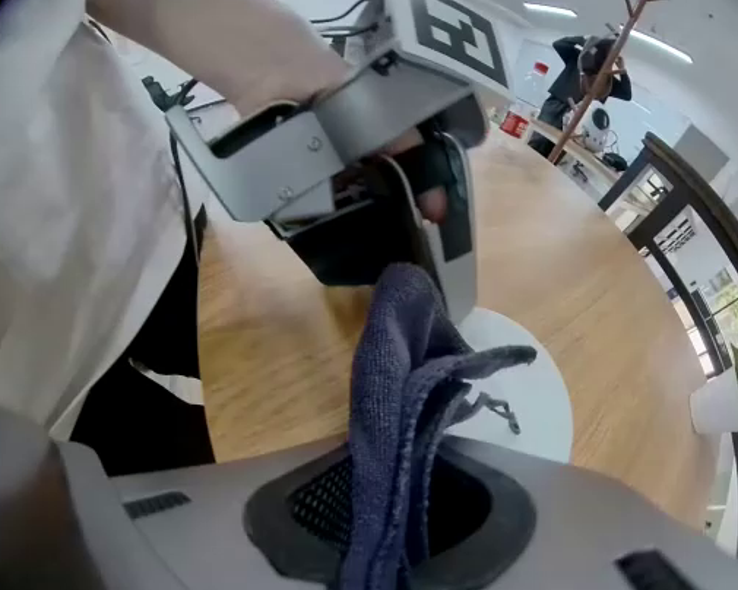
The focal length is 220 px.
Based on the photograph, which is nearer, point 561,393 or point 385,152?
point 385,152

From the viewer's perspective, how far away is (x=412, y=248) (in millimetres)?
121

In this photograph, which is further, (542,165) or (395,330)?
(542,165)

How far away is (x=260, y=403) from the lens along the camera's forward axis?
0.122m

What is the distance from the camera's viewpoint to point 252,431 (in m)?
0.112

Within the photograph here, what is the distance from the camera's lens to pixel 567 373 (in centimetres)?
14.3

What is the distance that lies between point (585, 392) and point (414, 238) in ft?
0.669

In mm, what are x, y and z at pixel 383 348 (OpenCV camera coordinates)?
(5, 18, 75)

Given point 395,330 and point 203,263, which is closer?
point 395,330

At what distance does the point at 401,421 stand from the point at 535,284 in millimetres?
215

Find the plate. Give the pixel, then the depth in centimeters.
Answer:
[525,389], 12.9 centimeters

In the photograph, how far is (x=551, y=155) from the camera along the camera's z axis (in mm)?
706

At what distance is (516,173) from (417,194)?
418mm

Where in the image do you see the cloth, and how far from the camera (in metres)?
[402,389], 0.072 metres

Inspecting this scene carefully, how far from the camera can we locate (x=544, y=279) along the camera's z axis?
0.202 meters

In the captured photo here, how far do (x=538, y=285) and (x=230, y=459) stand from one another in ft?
0.983

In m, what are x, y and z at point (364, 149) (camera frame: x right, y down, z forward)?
(-0.002, -0.053, 0.075)

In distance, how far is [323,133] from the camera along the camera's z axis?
0.267ft

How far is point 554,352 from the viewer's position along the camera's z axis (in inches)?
6.03
